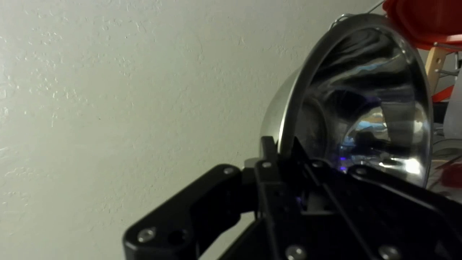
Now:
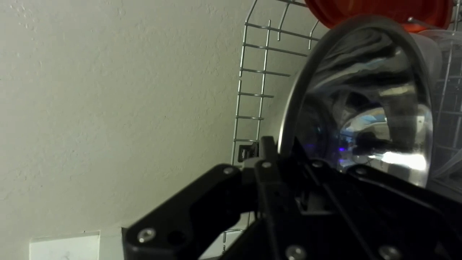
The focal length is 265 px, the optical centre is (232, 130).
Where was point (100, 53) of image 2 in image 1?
[182, 93]
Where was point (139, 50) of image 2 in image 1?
[215, 89]
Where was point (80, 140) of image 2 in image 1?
[159, 174]
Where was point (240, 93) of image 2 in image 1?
hidden
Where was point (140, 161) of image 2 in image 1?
hidden
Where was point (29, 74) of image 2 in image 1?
[123, 113]
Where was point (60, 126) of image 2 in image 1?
[143, 160]
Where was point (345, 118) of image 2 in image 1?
moved
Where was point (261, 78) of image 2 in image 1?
hidden
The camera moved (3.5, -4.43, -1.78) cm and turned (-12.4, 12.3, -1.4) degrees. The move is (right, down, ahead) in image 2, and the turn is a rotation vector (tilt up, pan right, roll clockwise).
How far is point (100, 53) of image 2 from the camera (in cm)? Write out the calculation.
Same point in image 1: (182, 93)
Lens distortion: small
Without the rotation = (182, 93) rotated by (12.4, -12.3, 1.4) degrees = (116, 24)
Shift in y = 24 - 53 = -29 px
Pixels from centre = 24 - 130 = -106 px
Depth = (focal length · move down - pixels from centre · move ahead) / shift = (265 · (-4.43) - (-106) · (-1.78)) / (-29) = (-1173.95 - 188.68) / (-29) = -1362.63 / (-29) = 47.0 cm
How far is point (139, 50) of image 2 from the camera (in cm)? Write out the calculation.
Same point in image 1: (215, 89)
Lens distortion: small
Without the rotation = (215, 89) rotated by (12.4, -12.3, 1.4) degrees = (155, 23)
Shift in y = 23 - 50 = -27 px
Pixels from centre = 23 - 130 = -107 px
Depth = (focal length · move down - pixels from centre · move ahead) / shift = (265 · (-4.43) - (-107) · (-1.78)) / (-27) = (-1173.95 - 190.46) / (-27) = -1364.41 / (-27) = 50.5 cm
